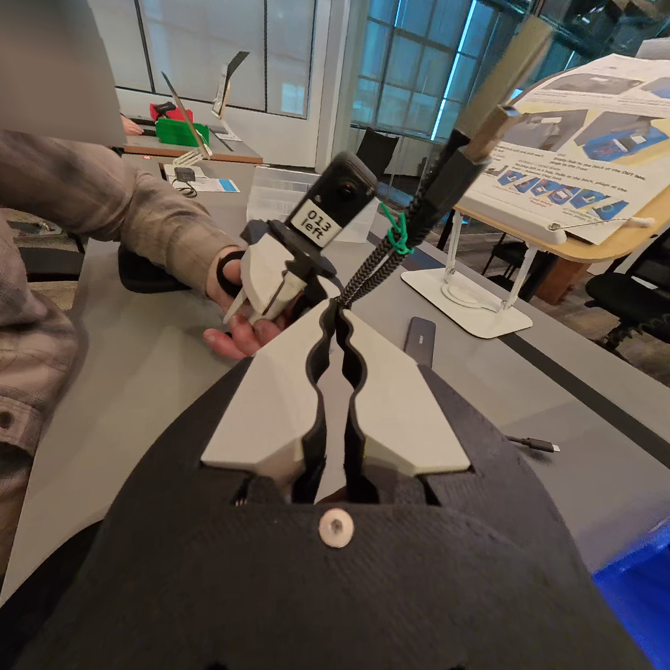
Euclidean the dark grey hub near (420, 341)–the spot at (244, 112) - 5489 mm
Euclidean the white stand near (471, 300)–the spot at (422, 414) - 521 mm
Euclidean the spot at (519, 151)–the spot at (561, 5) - 4571 mm
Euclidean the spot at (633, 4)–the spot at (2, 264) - 5902 mm
